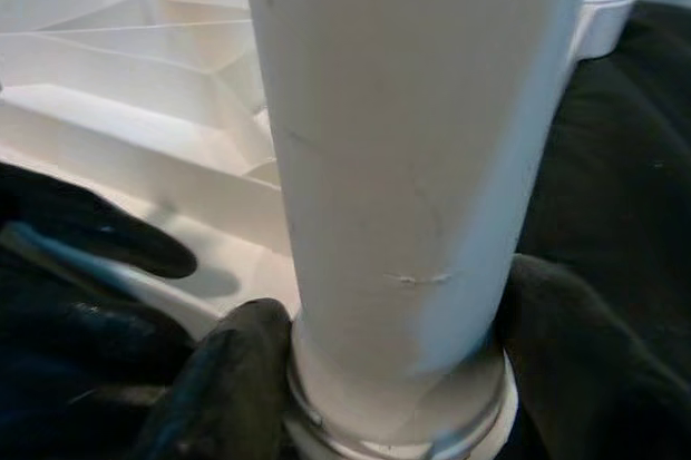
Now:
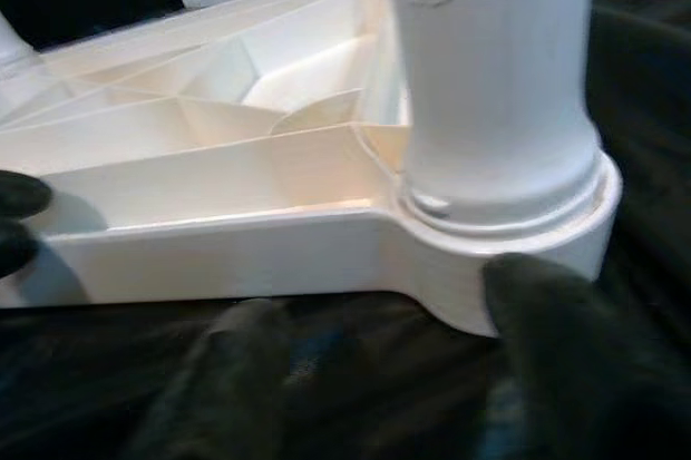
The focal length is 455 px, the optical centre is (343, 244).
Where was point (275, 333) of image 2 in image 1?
on the gripper
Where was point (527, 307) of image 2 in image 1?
on the gripper
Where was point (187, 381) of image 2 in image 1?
on the gripper
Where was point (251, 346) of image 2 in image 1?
on the gripper
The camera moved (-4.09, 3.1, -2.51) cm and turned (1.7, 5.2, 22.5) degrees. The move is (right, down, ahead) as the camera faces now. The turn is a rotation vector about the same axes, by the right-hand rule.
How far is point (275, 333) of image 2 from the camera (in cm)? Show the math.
In image 1: it moves with the camera, so can't triangulate
Depth by eye: about 9.5 cm
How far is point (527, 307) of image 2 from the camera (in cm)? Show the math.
In image 1: it moves with the camera, so can't triangulate
Depth by eye: about 8.1 cm
